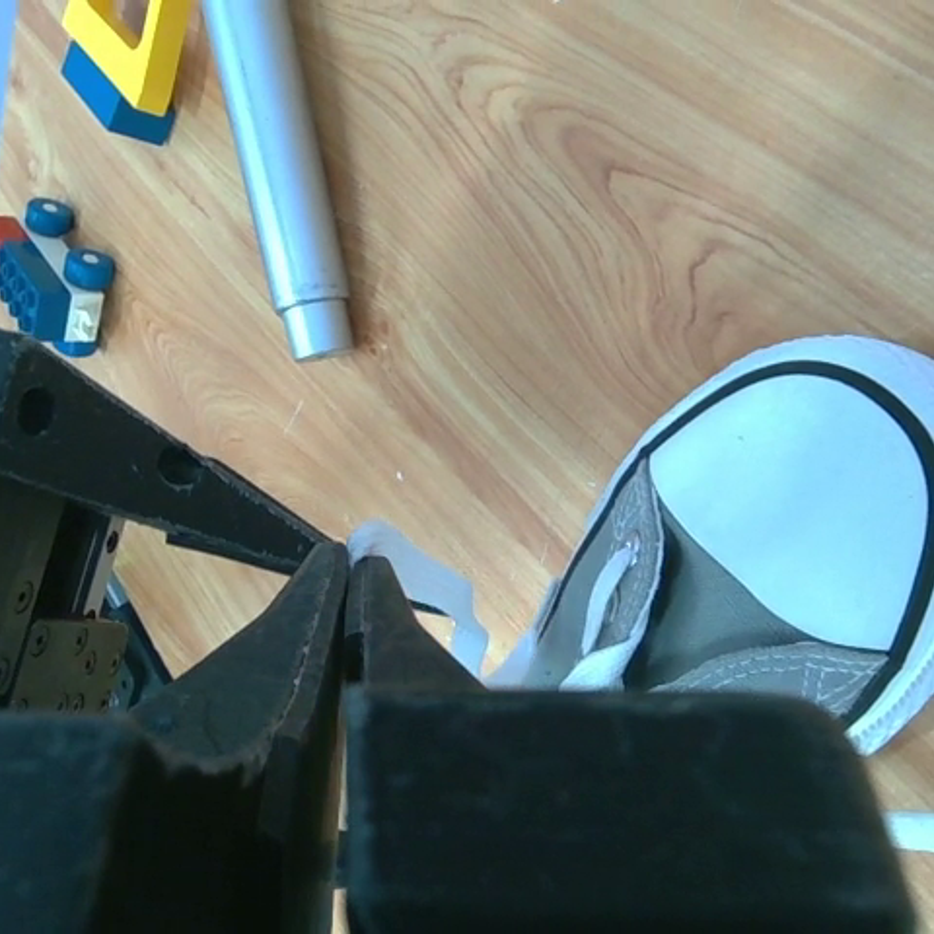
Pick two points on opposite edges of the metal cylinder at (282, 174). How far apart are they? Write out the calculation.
Actual span ~ 3.0 cm
Edges: (246, 183), (322, 165)
Apparent span = sqrt((322 - 246)**2 + (183 - 165)**2) = 78 px
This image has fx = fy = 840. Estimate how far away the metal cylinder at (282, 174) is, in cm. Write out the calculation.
Depth = focal length * actual span / apparent span = 840 * 3.0 / 78 = 32.3 cm
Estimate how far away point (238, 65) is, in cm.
31.9
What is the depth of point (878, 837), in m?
0.031
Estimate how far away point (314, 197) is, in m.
0.325
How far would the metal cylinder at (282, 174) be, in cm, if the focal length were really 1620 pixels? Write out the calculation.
Depth = focal length * actual span / apparent span = 1620 * 3.0 / 78 = 62.3 cm
